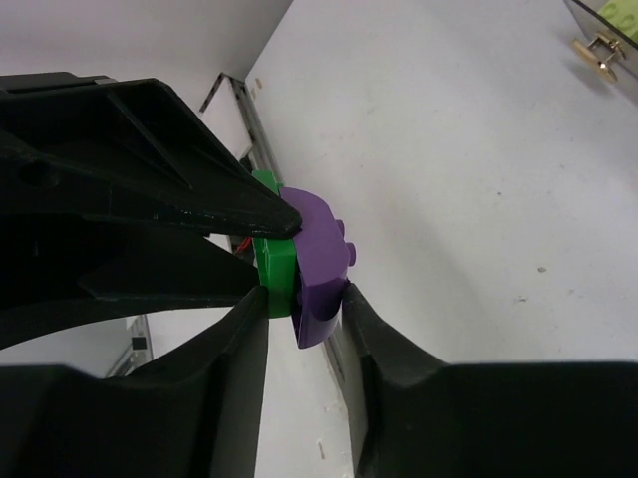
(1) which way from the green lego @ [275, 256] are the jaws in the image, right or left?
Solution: right
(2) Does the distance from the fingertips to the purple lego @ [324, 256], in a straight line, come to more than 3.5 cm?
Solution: no
